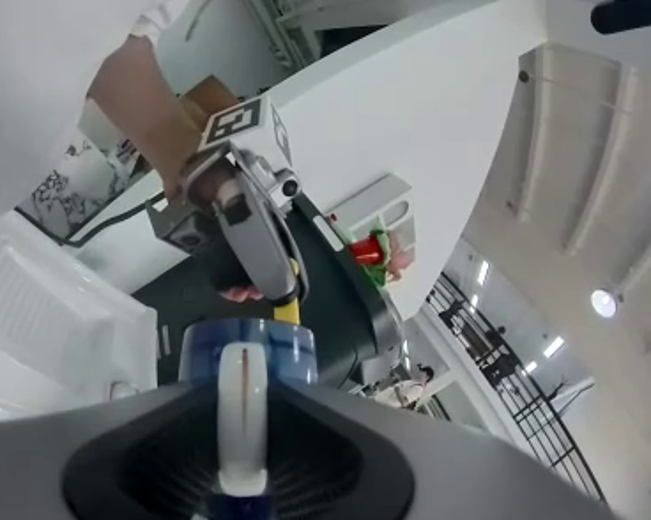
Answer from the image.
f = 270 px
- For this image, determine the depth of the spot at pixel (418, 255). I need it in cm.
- 310.6cm.
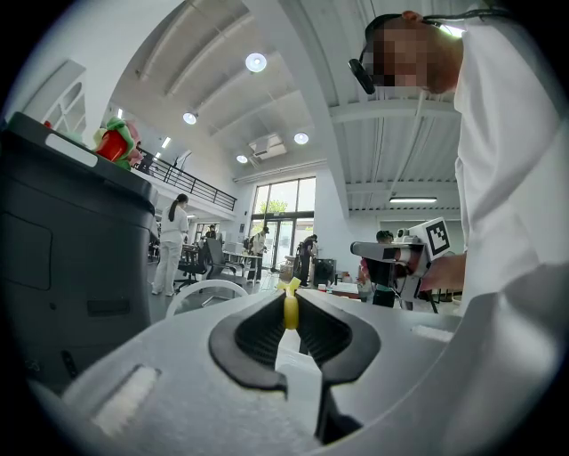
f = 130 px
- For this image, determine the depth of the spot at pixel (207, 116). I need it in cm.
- 381.8cm.
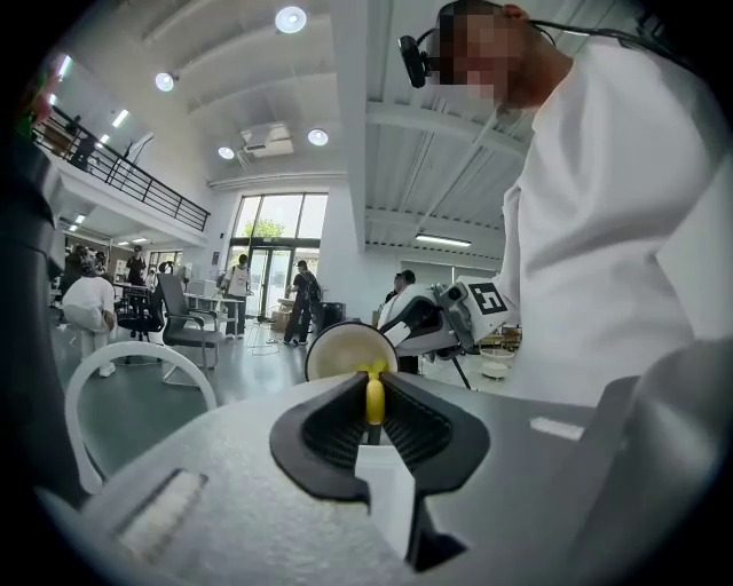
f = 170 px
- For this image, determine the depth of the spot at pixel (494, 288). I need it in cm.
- 23.8cm.
